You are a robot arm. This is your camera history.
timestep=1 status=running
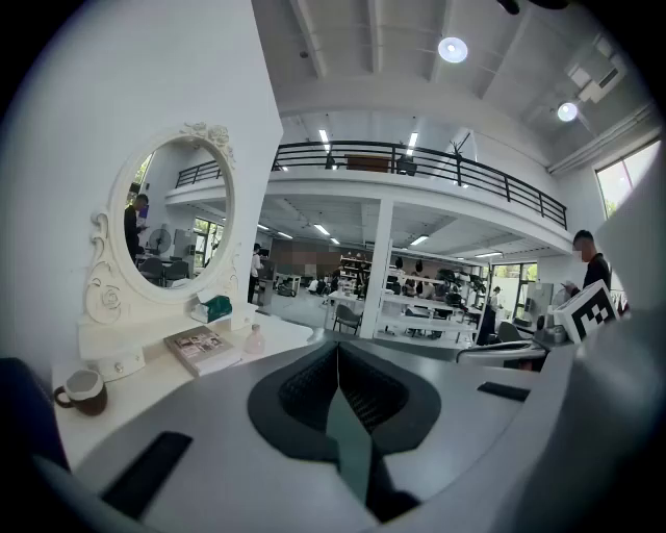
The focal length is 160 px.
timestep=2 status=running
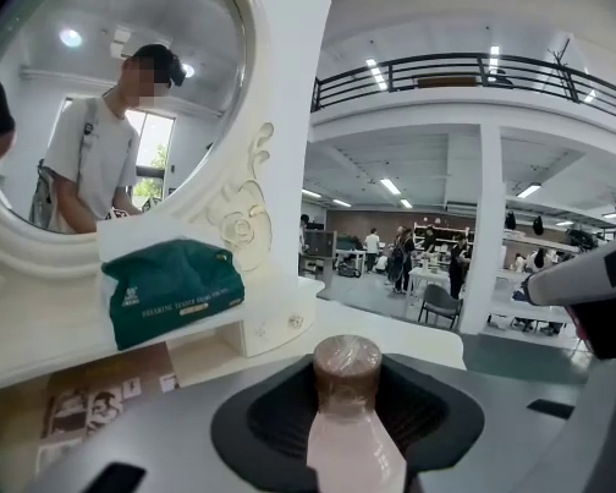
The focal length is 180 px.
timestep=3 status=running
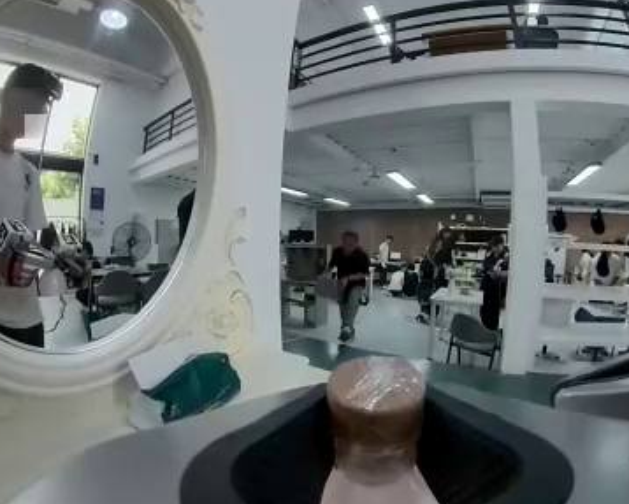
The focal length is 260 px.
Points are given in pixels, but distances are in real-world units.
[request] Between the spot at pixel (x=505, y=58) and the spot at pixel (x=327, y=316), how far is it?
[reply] 3.90 metres
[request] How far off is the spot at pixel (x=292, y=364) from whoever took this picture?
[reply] 0.54 metres
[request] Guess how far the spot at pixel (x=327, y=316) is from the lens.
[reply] 4.08 metres
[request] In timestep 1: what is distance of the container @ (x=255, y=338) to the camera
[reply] 0.51 metres
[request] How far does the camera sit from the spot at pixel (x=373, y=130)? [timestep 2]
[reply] 2.05 metres
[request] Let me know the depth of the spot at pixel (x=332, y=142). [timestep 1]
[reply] 2.75 metres
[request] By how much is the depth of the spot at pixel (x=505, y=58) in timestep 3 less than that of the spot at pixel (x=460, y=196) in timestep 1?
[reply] 0.56 metres
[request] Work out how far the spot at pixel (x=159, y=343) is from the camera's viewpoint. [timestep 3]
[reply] 0.40 metres
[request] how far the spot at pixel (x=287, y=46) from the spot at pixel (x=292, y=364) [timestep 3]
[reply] 0.82 metres
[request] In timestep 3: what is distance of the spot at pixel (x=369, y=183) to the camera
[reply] 4.42 metres
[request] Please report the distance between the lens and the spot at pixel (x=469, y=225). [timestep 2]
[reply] 3.28 metres
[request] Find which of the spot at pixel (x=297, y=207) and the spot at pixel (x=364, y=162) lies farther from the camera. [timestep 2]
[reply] the spot at pixel (x=364, y=162)
